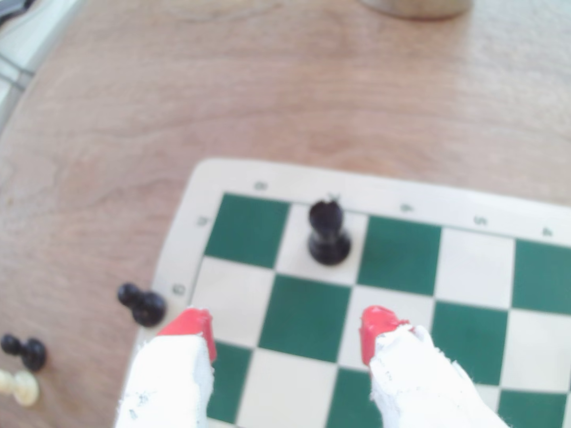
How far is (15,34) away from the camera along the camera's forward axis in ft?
1.24

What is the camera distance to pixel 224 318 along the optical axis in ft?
0.73

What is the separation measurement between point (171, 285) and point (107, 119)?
0.425ft

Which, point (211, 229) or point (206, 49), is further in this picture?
point (206, 49)

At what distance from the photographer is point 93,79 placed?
1.037 ft

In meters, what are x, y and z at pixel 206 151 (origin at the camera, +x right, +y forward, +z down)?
(-0.044, 0.269, -0.035)

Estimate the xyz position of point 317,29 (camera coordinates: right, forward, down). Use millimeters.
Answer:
(20, 305, -123)

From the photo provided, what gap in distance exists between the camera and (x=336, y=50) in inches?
11.56

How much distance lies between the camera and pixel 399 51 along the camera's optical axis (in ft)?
0.94

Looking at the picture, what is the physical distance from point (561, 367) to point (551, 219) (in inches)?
3.10

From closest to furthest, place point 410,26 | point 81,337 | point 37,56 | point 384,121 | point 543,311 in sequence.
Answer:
point 543,311
point 81,337
point 384,121
point 410,26
point 37,56

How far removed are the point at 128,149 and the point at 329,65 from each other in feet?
0.43

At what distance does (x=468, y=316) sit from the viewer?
20.6 centimetres

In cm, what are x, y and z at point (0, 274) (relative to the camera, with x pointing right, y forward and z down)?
(-18.0, 25.1, 3.7)

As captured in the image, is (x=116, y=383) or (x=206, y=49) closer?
(x=116, y=383)

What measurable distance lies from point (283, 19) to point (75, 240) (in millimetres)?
199

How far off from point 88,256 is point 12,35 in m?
0.30

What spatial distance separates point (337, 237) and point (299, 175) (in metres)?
0.05

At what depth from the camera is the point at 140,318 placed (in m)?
0.22

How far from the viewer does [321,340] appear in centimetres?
21.1

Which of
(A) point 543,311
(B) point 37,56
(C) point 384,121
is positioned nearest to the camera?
(A) point 543,311

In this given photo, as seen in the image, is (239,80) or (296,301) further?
(239,80)

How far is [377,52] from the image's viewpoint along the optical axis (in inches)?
11.36
